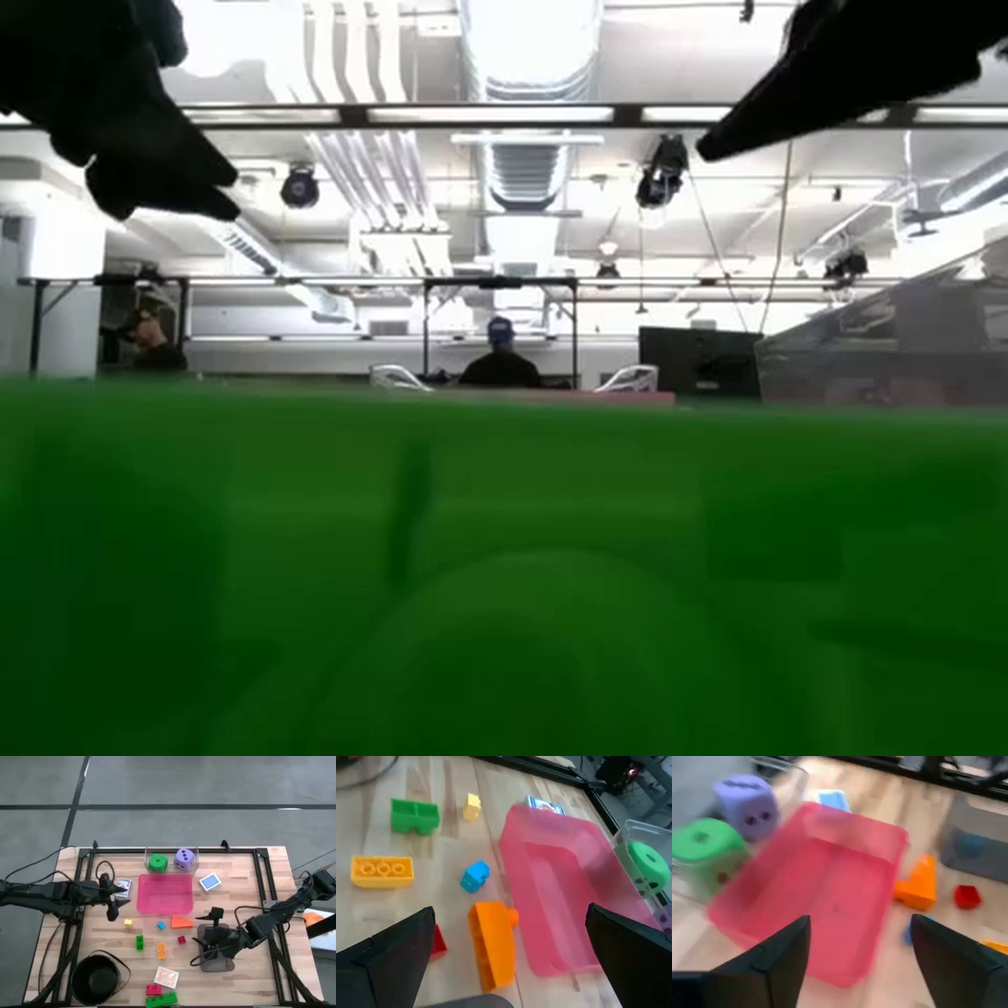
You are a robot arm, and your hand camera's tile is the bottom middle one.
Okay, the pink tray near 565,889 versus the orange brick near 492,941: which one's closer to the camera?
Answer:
orange brick
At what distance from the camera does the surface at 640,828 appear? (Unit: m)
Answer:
0.413
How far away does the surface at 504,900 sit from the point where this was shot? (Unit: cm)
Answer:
32.3
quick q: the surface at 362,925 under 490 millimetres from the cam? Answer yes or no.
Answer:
yes
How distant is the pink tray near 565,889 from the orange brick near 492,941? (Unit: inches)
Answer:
7.6
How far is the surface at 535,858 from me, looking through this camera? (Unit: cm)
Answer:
40.2
